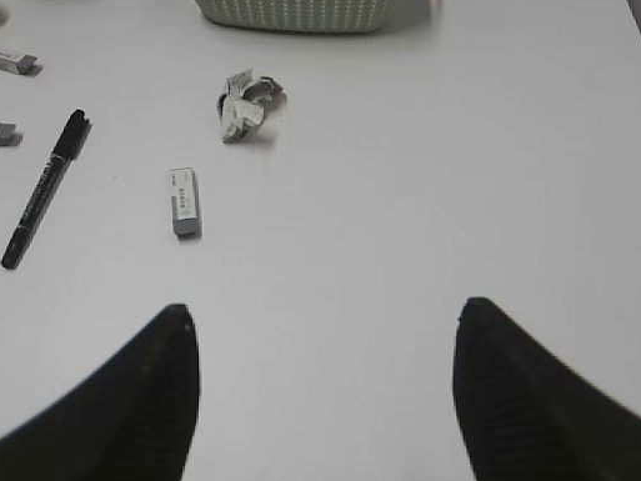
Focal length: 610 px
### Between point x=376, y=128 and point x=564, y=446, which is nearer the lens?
point x=564, y=446

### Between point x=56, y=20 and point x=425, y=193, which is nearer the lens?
point x=425, y=193

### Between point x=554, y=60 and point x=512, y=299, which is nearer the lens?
point x=512, y=299

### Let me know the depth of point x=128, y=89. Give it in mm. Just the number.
491

